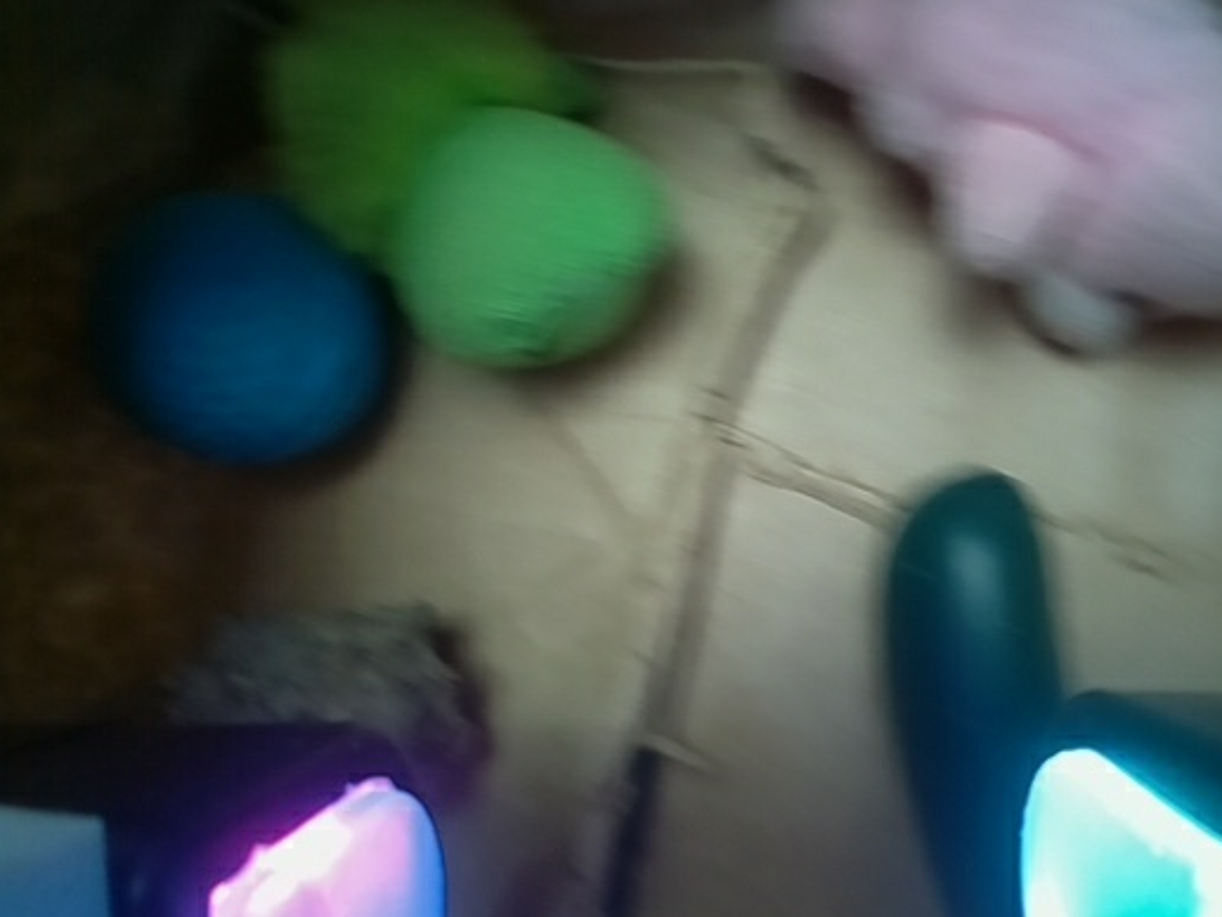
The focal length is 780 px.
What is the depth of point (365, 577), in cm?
12.8
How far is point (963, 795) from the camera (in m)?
0.10
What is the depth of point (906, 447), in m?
0.12
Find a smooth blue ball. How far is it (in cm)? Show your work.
Location: (242, 341)
Edge pixels: (93, 328), (386, 328)
Span in pixels = 386 - 93 = 293 px
Real span ~ 4.0 cm
Distance = focal length * real span / span in pixels = 780 * 4.0 / 293 = 10.6 cm
